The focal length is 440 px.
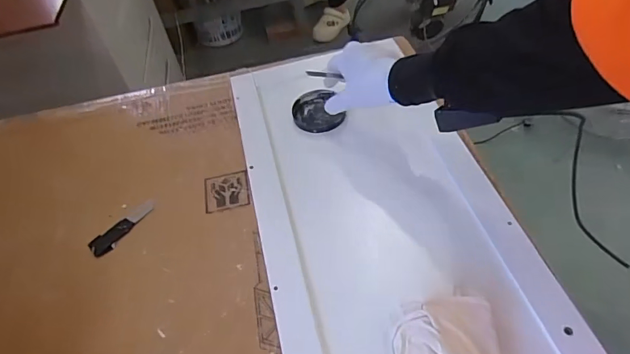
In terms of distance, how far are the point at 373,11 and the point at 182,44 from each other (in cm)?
92.7

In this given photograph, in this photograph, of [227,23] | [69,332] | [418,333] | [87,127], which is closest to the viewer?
[418,333]

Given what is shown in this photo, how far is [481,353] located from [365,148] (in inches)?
11.94

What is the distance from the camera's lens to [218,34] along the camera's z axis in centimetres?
207.8

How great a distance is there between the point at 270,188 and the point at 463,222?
250mm

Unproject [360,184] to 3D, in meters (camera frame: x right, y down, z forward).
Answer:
(0.061, 0.009, 0.583)

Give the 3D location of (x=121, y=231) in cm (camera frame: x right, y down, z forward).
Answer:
(-25.4, 7.2, 57.0)

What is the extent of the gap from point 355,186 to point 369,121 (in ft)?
0.356

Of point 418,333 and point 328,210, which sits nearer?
point 418,333

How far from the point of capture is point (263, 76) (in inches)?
29.07

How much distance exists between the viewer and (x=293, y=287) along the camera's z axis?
19.16 inches

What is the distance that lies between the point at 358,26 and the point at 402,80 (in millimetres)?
1238

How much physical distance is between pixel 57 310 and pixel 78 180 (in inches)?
7.68

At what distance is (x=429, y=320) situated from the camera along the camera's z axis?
409 mm

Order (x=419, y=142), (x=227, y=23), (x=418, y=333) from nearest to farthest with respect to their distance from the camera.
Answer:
(x=418, y=333) < (x=419, y=142) < (x=227, y=23)

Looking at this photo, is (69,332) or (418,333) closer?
(418,333)

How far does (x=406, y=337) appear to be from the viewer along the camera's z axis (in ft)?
1.323

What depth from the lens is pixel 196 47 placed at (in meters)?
2.077

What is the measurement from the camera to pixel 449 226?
530 mm

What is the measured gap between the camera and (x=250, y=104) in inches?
27.31

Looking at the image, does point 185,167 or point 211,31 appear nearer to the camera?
point 185,167

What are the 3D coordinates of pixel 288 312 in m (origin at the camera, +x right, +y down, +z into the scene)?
(-0.029, 0.147, 0.472)

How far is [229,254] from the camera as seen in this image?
21.42 inches
